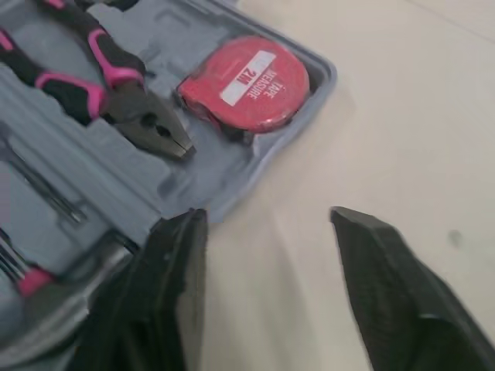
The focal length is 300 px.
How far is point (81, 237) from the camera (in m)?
0.14
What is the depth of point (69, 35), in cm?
19.8
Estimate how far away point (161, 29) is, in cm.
19.9
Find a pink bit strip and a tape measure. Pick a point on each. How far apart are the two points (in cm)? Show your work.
Pink bit strip: at (116, 75), depth ≈ 17.1 cm
Tape measure: at (250, 88), depth ≈ 16.7 cm
Gap across the image ≈ 7.7 cm
Depth gap = 17.1 − 16.7 = 0.4 cm
Distance = √(gap across the image² + depth gap²) = √(7.7² + 0.4²) = 7.7 cm
